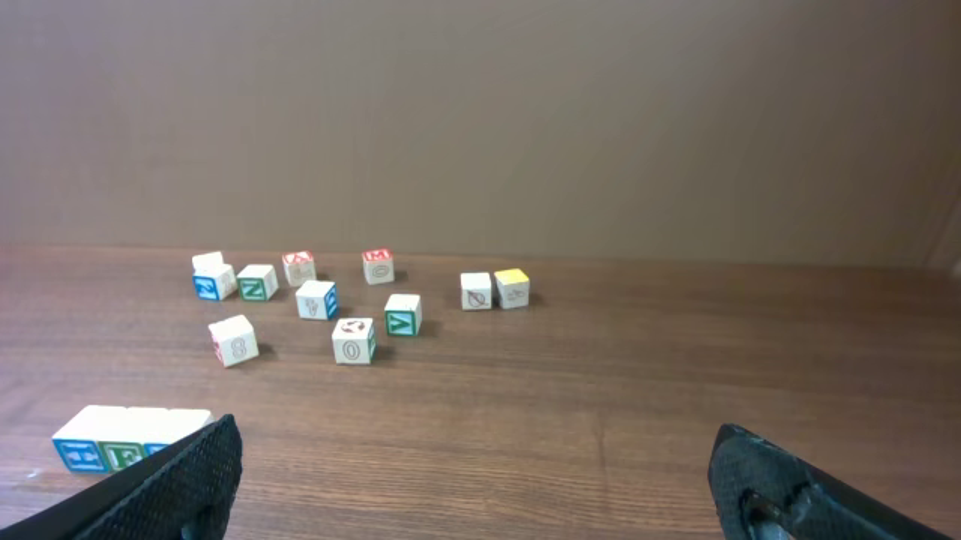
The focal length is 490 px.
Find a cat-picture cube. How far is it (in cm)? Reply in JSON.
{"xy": [316, 294], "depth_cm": 48.4}
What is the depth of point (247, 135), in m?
0.59
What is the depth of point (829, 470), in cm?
32.0
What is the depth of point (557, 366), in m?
0.42
